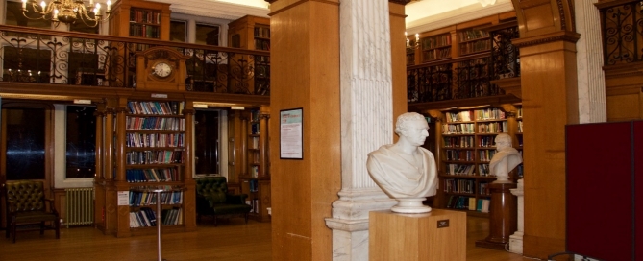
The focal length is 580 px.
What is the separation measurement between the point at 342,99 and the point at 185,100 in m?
6.20

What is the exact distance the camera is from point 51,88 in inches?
347

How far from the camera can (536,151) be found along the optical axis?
22.7ft

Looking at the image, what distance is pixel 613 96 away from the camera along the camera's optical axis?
7090 millimetres

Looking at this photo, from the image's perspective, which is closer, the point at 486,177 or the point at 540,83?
the point at 540,83

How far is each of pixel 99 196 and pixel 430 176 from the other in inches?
310

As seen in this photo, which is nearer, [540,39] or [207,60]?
[540,39]

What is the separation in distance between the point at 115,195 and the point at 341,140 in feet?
20.5

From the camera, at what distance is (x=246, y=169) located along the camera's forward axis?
1184cm

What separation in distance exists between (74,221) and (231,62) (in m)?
4.66

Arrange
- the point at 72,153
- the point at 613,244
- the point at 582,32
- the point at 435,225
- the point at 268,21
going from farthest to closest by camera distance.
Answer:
the point at 268,21 > the point at 72,153 > the point at 582,32 > the point at 613,244 > the point at 435,225

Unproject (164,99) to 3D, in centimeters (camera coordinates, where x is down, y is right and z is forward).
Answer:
(-54, -269, 991)

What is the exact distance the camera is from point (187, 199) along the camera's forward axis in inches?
393

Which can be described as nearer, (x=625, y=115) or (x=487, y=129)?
(x=625, y=115)

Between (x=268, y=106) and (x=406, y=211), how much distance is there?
7.49m

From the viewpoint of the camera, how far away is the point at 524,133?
704cm

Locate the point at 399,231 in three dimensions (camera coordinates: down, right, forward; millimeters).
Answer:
(653, 501, 3717)

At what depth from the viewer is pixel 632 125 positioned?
4516mm

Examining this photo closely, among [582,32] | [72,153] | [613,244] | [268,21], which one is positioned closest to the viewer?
[613,244]

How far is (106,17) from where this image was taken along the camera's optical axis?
1219cm

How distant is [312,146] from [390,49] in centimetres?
105

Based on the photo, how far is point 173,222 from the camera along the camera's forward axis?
10000 mm

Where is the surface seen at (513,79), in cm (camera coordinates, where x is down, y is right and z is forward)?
(-73, 273, 819)
